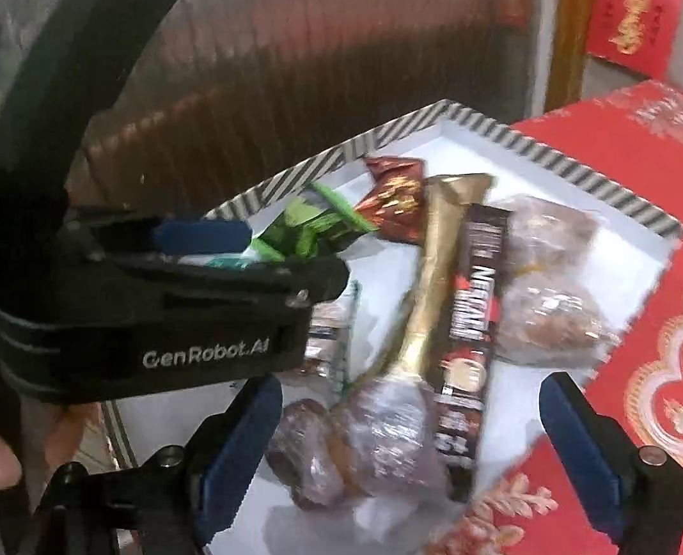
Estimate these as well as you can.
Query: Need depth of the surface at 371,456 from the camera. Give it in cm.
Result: Around 13.4 cm.
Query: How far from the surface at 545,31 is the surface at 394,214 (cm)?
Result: Around 57.5 cm.
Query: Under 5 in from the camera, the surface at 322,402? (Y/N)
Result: N.
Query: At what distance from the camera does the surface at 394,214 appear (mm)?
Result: Around 245 mm.
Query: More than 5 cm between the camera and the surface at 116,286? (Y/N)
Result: Y.
